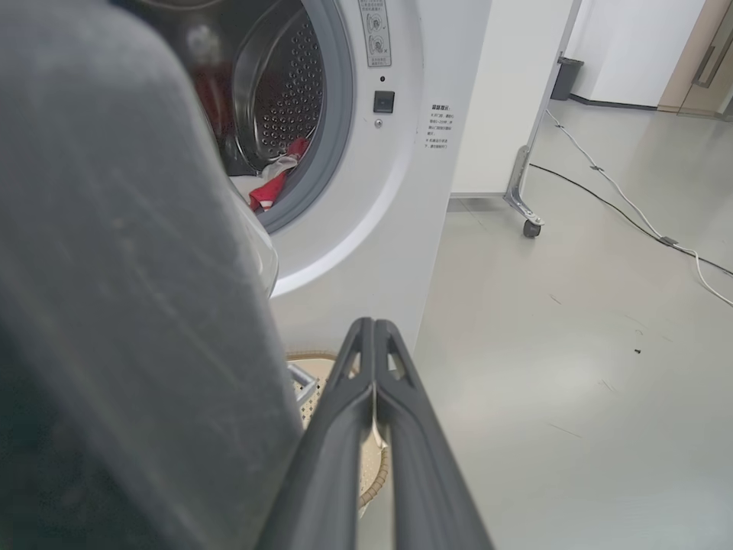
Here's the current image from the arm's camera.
From the camera's point of view, is point 467,457 or point 410,137 farther away? Use a full sentence. Answer: Between point 410,137 and point 467,457, the greater distance from the camera belongs to point 467,457.
In this picture, how far from the camera is point 523,172? Use a full sentence. Answer: The distance between the lens and point 523,172 is 4 feet.
What is the distance between the camera and point 588,53? Use a full sentence. Answer: The distance between the lens and point 588,53 is 9 feet.
From where this photo was taken, how far away is point 584,52? Use a full sentence. Answer: The distance between the lens and point 584,52 is 10 feet.
closer to camera: point 714,480 or point 622,46? Use a full sentence. Answer: Measured from the camera, the closer of point 714,480 and point 622,46 is point 714,480.
